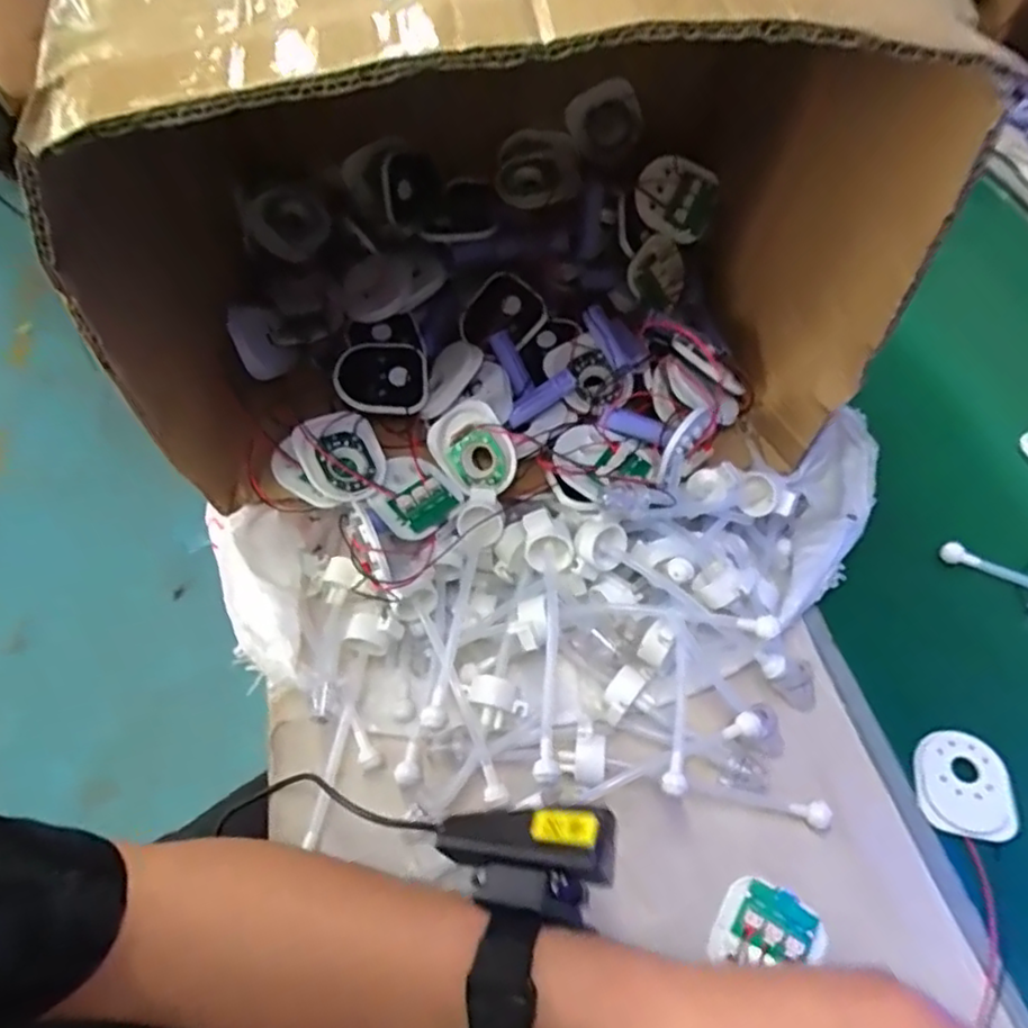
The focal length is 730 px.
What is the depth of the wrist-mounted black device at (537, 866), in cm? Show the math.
Opposite edges: (435, 846), (615, 846)
Actual size: about 7.1 cm
Size in pixels = 615 - 435 = 180 px
Depth = focal length * actual size / size in pixels = 730 * 7.1 / 180 = 28.8 cm
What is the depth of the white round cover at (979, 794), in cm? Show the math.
Opposite edges: (965, 732), (965, 838)
Actual size: about 5.7 cm
Size in pixels = 838 - 732 = 106 px
Depth = focal length * actual size / size in pixels = 730 * 5.7 / 106 = 39.3 cm
